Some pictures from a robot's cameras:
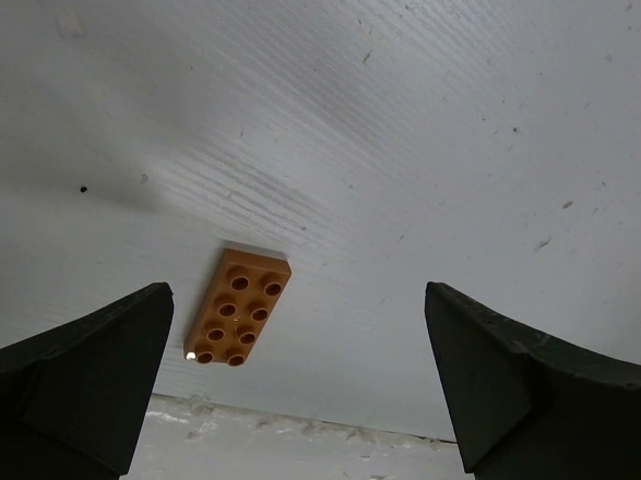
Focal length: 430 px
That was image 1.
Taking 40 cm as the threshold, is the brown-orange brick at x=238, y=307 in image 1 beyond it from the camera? No
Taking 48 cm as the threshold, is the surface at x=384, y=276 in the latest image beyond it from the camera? No
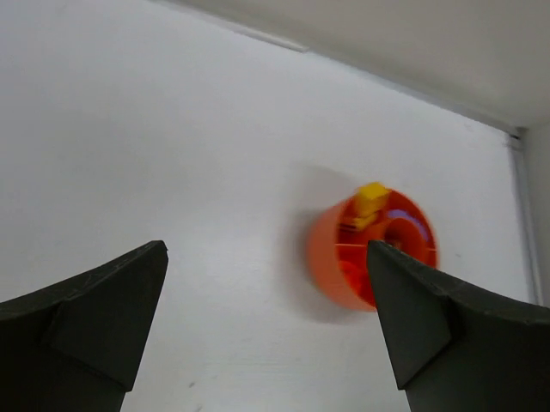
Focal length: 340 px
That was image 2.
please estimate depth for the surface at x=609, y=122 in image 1 About 21.4 cm
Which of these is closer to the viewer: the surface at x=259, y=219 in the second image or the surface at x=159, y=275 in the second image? The surface at x=159, y=275 in the second image
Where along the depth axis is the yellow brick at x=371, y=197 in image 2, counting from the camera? About 37.9 cm
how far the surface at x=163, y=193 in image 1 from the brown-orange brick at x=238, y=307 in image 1 About 6.3 cm
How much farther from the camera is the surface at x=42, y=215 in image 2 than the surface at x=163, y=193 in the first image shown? 19.5 cm
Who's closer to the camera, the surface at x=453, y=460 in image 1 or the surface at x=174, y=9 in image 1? The surface at x=174, y=9 in image 1
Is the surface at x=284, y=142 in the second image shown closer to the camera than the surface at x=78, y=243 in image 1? No
